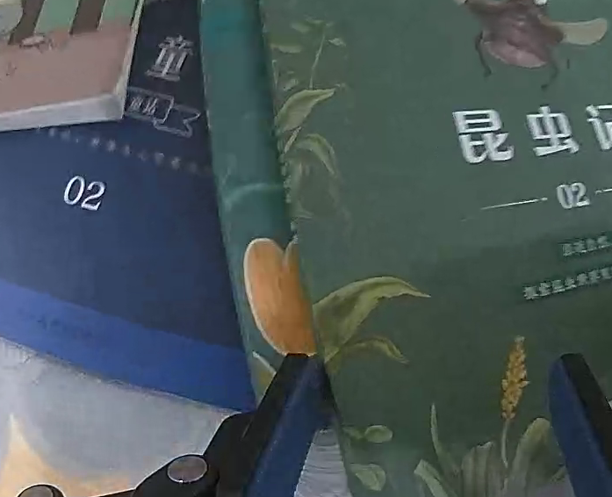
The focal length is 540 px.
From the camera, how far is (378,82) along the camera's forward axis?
14.8 cm

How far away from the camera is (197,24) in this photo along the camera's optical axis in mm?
158

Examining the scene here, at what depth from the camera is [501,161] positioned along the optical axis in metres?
0.14

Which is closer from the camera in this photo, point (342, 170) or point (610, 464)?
point (610, 464)

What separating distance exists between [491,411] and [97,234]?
11.4cm

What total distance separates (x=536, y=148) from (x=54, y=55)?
5.76 inches

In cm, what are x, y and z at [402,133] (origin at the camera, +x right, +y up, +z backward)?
(2.6, 3.2, -14.3)

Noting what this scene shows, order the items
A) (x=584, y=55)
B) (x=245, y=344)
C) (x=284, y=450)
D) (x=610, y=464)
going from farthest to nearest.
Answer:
(x=584, y=55)
(x=245, y=344)
(x=284, y=450)
(x=610, y=464)

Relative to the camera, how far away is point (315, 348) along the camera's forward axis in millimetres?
132

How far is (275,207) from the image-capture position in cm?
13.7

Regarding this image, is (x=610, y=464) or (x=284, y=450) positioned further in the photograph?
(x=284, y=450)

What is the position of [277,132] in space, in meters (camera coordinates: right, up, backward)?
(-0.008, 0.030, -0.139)

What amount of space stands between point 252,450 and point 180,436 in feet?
0.20

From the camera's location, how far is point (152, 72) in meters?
0.15

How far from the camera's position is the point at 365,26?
15.1cm

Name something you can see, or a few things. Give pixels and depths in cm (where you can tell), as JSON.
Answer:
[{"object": "patterned tablecloth", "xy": [26, 474]}, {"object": "top green insect book", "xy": [483, 167], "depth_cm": 14.3}]

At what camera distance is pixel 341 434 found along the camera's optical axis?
0.13 m

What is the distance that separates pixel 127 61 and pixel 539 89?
12.4 centimetres
